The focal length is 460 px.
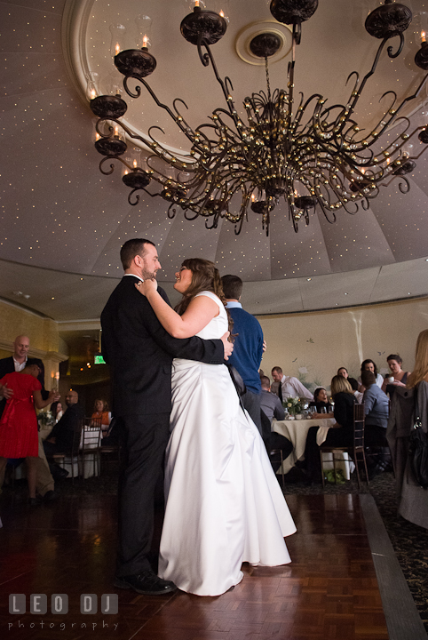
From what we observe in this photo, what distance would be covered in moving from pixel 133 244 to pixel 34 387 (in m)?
3.11

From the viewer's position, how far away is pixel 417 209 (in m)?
7.55

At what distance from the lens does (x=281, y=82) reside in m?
5.11

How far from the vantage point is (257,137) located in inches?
149

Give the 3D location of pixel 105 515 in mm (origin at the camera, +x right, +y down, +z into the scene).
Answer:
(-915, 1640, 3906)

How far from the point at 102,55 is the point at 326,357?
8655mm

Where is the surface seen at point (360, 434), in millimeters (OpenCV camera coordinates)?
(1647, 1279, 5203)

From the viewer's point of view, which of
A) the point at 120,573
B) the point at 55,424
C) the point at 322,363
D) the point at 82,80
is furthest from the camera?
the point at 322,363

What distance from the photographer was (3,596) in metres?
2.02

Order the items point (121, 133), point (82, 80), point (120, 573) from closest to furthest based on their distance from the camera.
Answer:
point (120, 573), point (121, 133), point (82, 80)

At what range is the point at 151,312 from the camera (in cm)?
217

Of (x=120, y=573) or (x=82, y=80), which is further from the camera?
(x=82, y=80)

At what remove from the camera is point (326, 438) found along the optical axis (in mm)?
5328

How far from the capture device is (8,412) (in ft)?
15.3

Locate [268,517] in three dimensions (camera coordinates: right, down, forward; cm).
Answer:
(26, 96, 225)

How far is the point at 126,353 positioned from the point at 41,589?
112cm

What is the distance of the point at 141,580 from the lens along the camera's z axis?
196cm

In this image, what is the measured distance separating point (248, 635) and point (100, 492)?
4.26 metres

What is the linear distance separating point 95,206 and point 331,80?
379 centimetres

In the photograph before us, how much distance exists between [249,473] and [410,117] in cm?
495

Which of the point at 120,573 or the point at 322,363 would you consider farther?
the point at 322,363

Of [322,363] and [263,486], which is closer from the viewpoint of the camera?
[263,486]

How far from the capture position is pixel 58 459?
7023 mm
